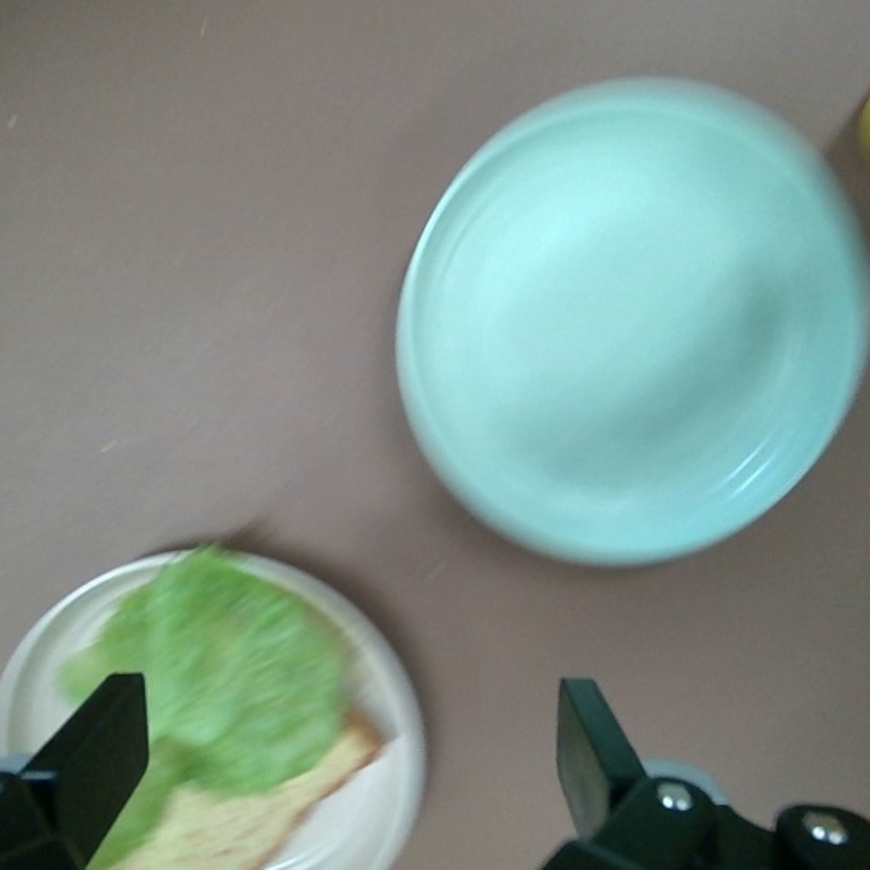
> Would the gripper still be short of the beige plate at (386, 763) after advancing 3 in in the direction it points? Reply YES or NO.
YES
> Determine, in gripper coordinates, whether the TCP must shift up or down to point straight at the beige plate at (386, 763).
down
